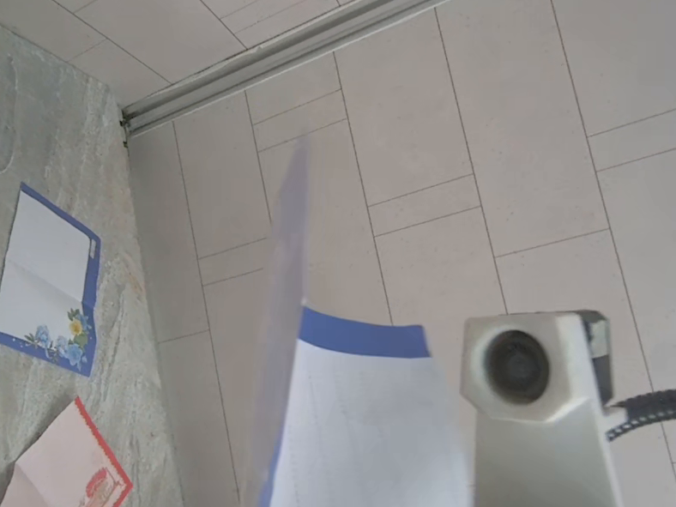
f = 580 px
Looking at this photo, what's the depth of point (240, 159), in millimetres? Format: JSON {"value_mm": 768}
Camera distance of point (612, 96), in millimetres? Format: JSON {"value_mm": 655}
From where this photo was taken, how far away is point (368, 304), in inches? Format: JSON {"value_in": 28}
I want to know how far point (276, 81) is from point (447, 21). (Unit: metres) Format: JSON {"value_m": 0.22}
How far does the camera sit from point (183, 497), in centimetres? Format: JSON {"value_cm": 76}
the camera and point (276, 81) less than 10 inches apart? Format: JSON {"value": false}
